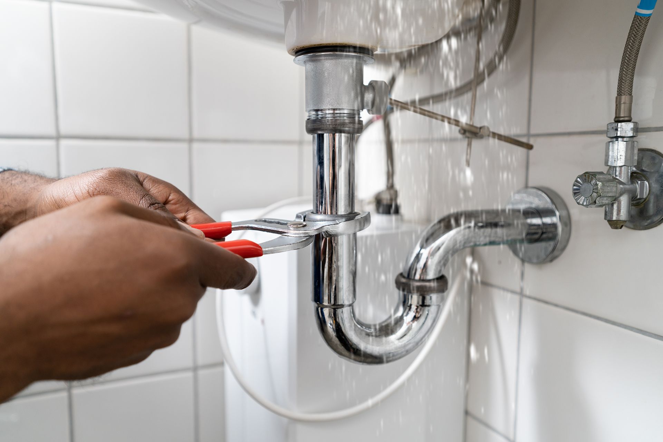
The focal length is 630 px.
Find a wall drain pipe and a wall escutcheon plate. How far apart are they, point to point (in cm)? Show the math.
Wall drain pipe: at (337, 203), depth ≈ 47.1 cm
Wall escutcheon plate: at (545, 210), depth ≈ 53.4 cm
Gap across the image ≈ 17.6 cm
Depth gap = 53.4 - 47.1 = 6.3 cm
Total distance = sqrt(gap across the image^2 + depth gap^2) = sqrt(17.6^2 + 6.3^2) = 18.7 cm
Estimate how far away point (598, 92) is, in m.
0.494
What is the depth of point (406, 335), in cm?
52.6
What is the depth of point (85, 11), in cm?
64.9
